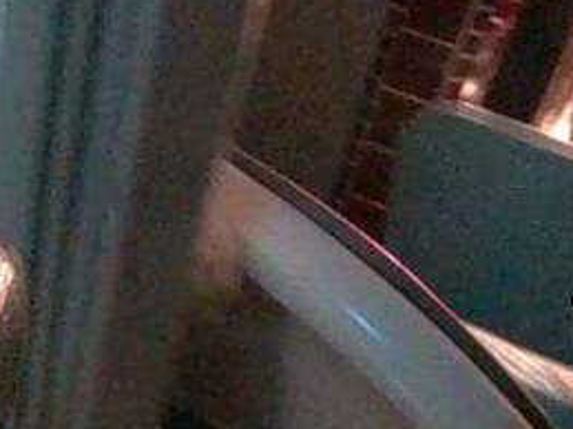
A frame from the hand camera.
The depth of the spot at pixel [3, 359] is 3.5 in.
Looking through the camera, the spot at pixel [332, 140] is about 29.9 in away.
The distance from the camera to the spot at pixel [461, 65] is 27.3 in.
